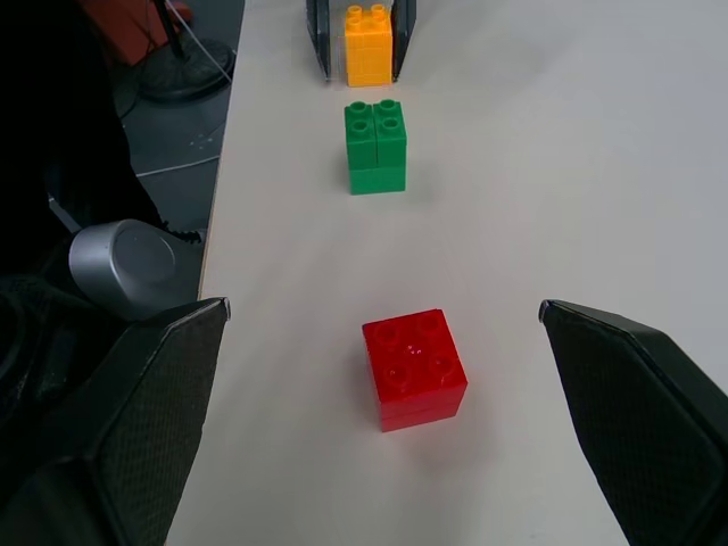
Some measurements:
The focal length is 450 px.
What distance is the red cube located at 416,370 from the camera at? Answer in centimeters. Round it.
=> 15 cm
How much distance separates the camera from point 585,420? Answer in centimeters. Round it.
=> 8 cm
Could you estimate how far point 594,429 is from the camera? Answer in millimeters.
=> 80 mm
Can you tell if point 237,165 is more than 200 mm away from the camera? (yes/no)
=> yes
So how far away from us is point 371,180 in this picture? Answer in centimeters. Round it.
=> 24 cm
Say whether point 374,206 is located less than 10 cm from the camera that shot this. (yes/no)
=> no
